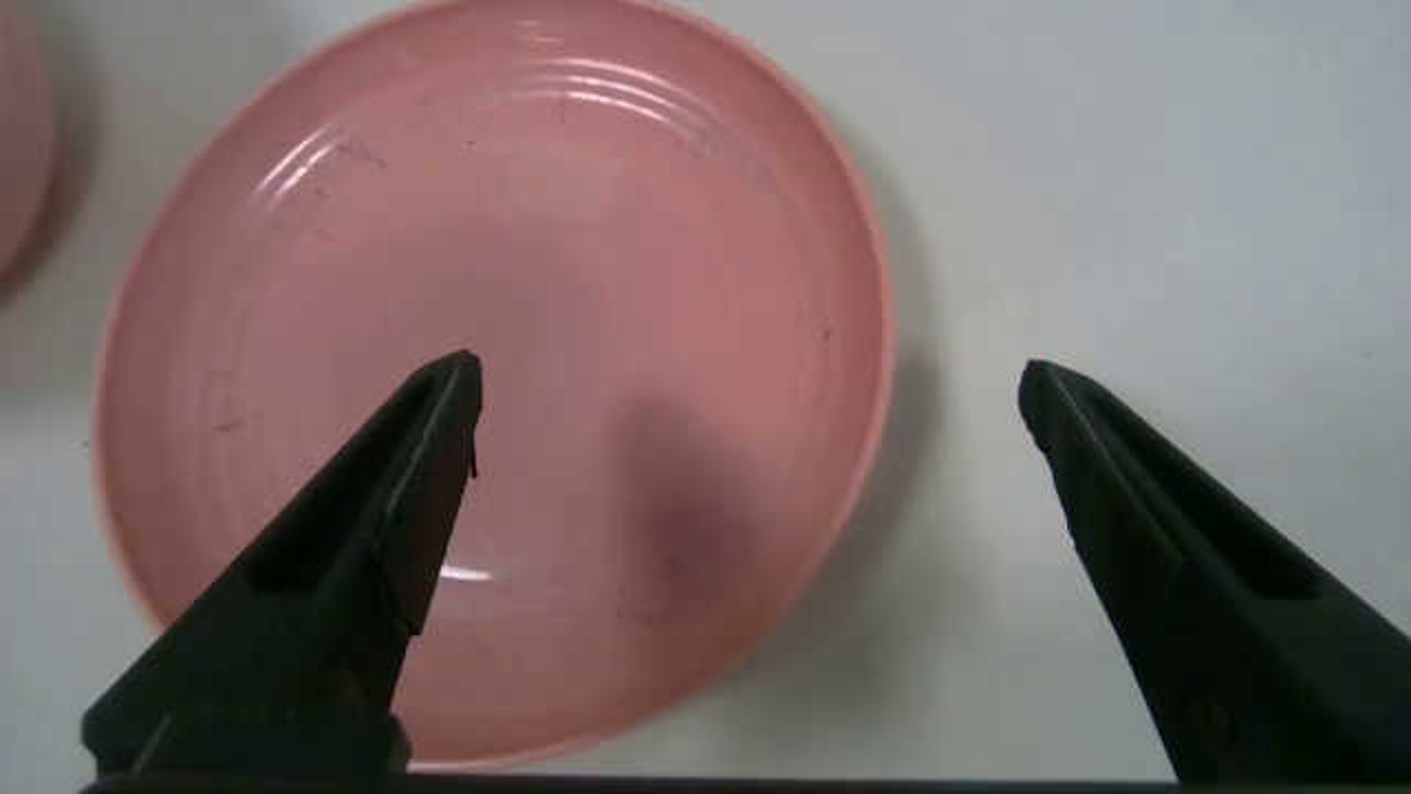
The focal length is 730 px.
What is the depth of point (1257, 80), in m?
0.202
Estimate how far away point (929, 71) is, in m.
0.212
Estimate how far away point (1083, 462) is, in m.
0.105
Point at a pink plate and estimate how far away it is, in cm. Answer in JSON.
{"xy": [572, 263], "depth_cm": 20.1}
